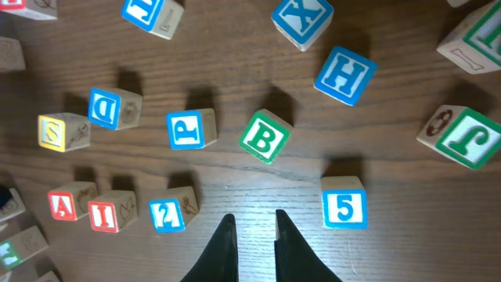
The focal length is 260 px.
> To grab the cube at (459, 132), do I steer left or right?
right
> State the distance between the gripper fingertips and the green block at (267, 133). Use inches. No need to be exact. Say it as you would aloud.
four inches
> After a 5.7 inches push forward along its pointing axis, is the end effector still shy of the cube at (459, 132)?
no
